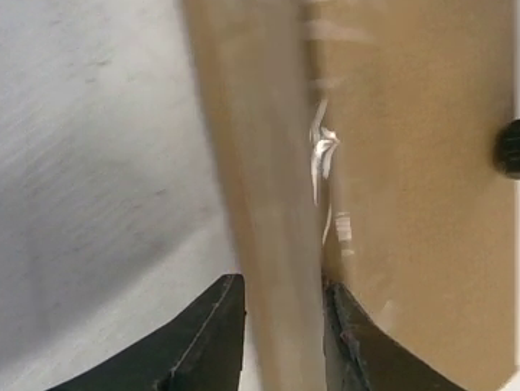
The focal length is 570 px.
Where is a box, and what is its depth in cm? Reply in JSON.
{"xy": [350, 0], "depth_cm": 13.3}
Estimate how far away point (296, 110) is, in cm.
13.8
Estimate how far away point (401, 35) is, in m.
0.147
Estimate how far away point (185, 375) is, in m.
0.083
